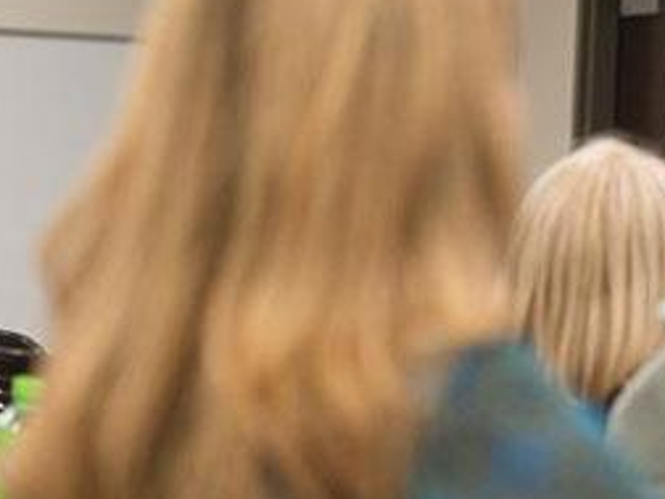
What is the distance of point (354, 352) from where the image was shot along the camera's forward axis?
4.51ft

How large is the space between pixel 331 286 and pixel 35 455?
0.17 m

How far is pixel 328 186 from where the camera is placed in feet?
4.54

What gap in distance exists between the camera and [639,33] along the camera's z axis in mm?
12134

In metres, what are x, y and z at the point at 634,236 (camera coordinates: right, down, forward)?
(0.30, -0.01, 3.21)

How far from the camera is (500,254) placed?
1428 millimetres

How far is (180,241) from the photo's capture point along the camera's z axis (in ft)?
4.62

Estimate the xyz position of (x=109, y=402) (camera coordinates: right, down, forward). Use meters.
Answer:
(-0.10, 0.07, 1.42)

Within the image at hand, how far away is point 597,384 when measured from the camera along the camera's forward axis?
126 inches

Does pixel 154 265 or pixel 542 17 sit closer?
pixel 154 265

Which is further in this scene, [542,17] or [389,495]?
[542,17]

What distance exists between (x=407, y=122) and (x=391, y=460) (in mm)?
147

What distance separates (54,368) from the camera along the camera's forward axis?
1.46 metres

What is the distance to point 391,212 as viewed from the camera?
139cm

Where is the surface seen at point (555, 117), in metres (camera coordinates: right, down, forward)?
(0.87, -0.52, 12.52)

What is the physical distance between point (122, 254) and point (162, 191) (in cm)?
3

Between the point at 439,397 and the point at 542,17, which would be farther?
the point at 542,17

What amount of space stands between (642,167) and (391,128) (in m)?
1.88

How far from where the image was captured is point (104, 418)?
1424 mm

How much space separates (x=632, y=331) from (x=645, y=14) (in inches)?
353

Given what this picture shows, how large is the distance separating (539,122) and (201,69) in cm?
1145
